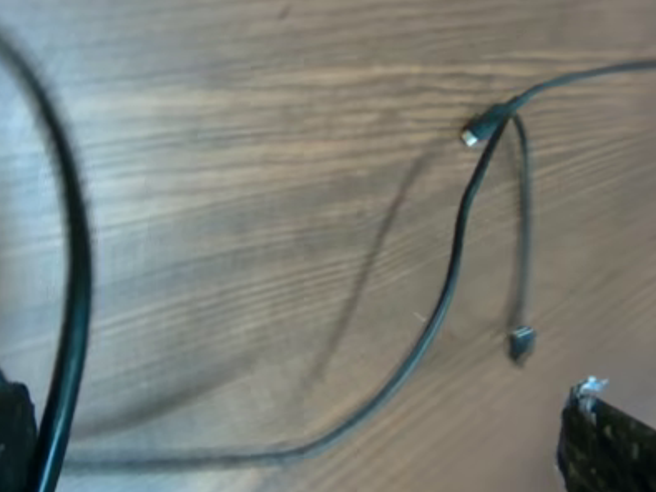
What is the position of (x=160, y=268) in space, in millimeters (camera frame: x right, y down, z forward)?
(-70, 9, 222)

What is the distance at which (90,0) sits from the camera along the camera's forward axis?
203mm

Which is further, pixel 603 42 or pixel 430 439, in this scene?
pixel 603 42

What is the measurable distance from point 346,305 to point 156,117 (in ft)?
0.426

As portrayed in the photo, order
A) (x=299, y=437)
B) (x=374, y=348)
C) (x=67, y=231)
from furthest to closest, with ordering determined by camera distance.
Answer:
(x=374, y=348) → (x=299, y=437) → (x=67, y=231)

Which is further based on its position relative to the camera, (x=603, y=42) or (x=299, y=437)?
(x=603, y=42)

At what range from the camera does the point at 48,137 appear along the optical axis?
0.196 m

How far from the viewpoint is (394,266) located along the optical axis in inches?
11.69

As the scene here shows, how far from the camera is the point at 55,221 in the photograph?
0.198 m

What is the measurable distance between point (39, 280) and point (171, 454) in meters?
0.091

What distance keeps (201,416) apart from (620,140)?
385 millimetres

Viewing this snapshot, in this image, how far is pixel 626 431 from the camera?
8.0 cm

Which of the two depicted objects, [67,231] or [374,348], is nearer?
[67,231]

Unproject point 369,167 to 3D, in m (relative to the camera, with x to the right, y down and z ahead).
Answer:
(0.022, -0.042, 0.286)

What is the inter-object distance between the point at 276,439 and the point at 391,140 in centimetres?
16.4

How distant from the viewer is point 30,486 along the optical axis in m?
0.091

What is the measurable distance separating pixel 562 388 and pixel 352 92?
0.854ft

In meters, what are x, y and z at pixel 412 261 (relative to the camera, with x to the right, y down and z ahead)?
(0.047, 0.009, 0.305)

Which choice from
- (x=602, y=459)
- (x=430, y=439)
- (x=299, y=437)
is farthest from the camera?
(x=430, y=439)

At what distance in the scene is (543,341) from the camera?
37.8 cm

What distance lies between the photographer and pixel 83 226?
0.668 feet

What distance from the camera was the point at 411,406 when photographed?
0.306 metres

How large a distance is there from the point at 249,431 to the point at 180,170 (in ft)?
0.398
